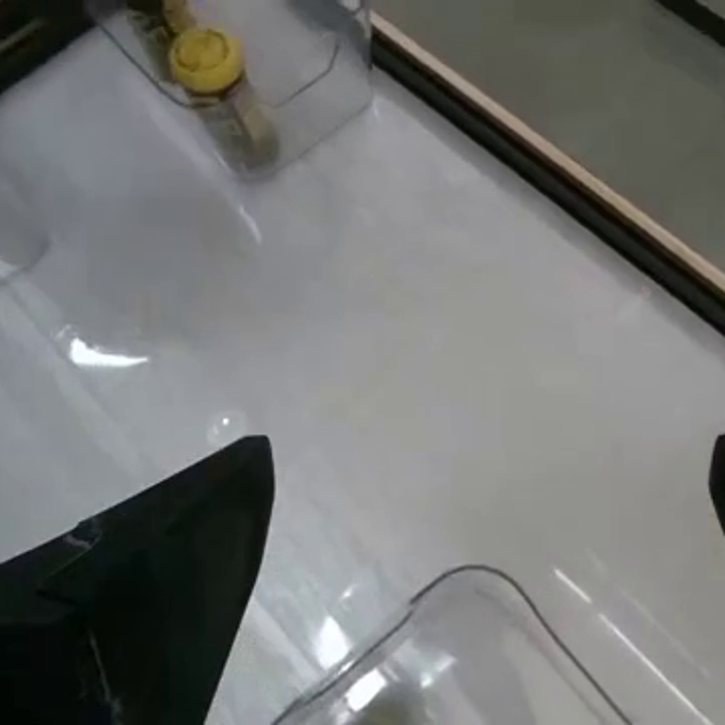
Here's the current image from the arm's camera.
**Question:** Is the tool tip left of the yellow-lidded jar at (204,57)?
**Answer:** No.

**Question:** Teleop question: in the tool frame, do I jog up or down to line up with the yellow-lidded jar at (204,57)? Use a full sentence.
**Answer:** In gripper coordinates, pointing straight at the yellow-lidded jar at (204,57) requires the gripper to move up.

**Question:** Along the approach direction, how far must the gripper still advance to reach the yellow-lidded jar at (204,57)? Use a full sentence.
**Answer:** The approach depth from the fingertips to the yellow-lidded jar at (204,57) is about 39.2 centimeters.

